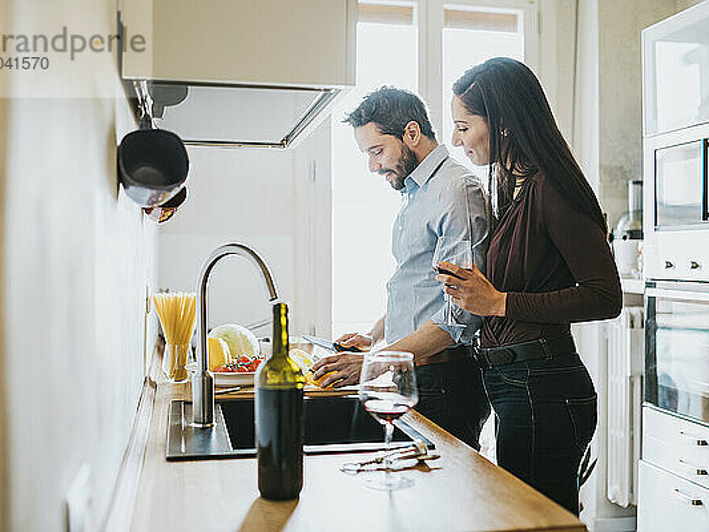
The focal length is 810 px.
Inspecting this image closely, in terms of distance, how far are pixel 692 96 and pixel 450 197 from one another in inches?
50.8

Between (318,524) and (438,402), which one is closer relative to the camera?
(318,524)

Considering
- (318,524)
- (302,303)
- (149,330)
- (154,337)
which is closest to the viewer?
(318,524)

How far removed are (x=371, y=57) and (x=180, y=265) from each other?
1264mm

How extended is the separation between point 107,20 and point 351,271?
8.36 ft

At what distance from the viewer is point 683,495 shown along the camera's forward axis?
2794 mm

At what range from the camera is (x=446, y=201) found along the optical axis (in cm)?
205

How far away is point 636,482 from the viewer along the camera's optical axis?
344 cm

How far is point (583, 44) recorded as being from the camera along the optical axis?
3729 millimetres

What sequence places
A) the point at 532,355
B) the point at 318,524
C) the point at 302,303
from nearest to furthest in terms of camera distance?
the point at 318,524
the point at 532,355
the point at 302,303

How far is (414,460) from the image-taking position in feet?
4.25

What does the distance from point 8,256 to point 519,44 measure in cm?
354

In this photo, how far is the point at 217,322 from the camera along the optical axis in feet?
11.2

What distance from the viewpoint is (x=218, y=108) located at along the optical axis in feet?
5.73

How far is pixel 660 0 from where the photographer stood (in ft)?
12.1

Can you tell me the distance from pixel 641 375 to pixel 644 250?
62 centimetres

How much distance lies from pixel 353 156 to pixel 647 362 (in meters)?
1.51

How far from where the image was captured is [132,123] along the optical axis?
5.12 ft

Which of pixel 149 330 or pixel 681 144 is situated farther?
pixel 681 144

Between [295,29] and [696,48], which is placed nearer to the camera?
[295,29]

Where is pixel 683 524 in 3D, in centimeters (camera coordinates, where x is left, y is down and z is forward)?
(-113, 89, 279)

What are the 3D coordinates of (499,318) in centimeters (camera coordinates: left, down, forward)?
(-34, 12, 191)

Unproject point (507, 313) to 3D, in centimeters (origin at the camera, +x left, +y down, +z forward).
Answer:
(-34, 11, 181)
